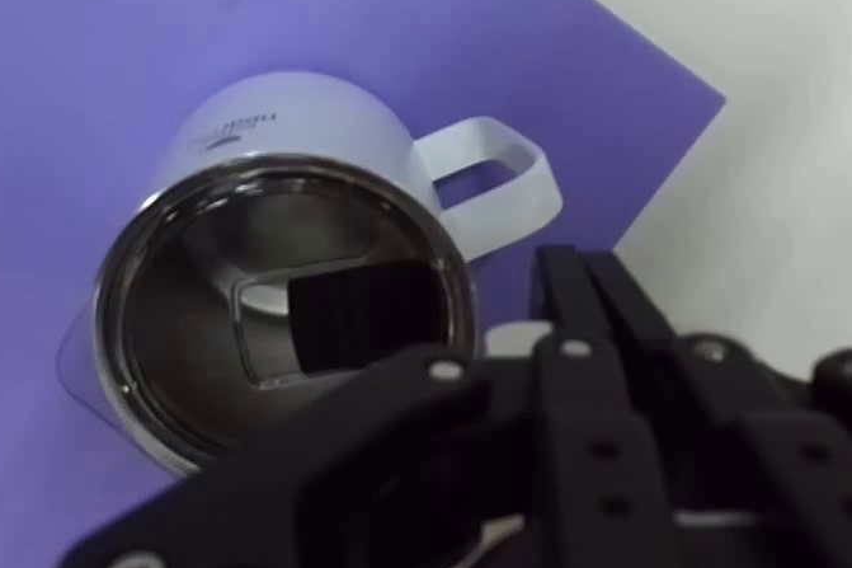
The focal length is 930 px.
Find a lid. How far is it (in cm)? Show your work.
Location: (272, 220)
Edge pixels: (97, 361), (435, 219)
Apparent size = √((435 − 97)² + (361 − 219)²) = 367 px
Actual size ≈ 8.1 cm
Depth = focal length × actual size / apparent size = 930 × 8.1 / 367 = 20.5 cm
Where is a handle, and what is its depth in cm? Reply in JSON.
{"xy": [492, 220], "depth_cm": 22.1}
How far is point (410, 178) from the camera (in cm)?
22.9
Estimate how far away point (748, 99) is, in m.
0.309
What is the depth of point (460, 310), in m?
0.213
